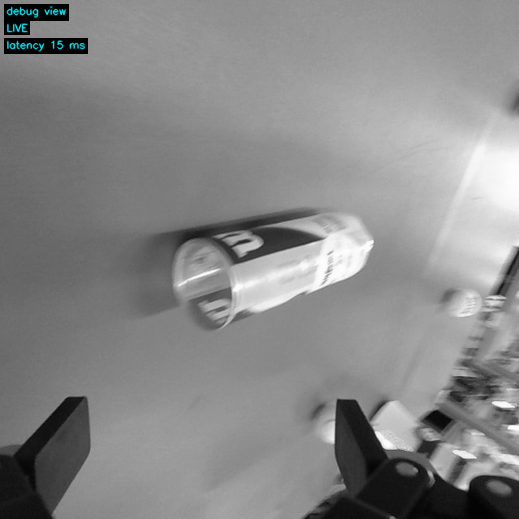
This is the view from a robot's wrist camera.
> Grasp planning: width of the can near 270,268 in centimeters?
6.9 cm
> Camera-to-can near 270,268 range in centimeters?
34.3 cm
